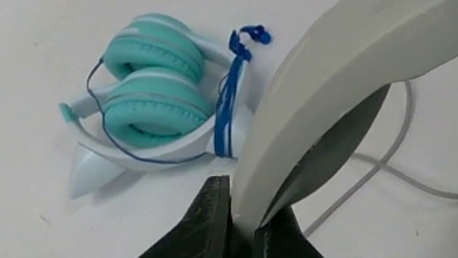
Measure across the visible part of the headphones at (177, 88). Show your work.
Actual size ≈ 16.1 cm
Opposite edges: (64, 117), (248, 71)
Size in the image = √((248 − 64)² + (117 − 71)²) = 190 px
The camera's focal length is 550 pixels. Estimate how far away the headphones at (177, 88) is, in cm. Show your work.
Distance = focal length × actual size ÷ size in the image = 550 × 16.1 ÷ 190 = 46.6 cm
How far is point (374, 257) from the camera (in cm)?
41.3
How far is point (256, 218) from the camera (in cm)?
11.0
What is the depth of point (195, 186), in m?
0.47
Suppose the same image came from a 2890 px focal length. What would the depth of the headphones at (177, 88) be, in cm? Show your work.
Distance = focal length × actual size ÷ size in the image = 2890 × 16.1 ÷ 190 = 244.9 cm
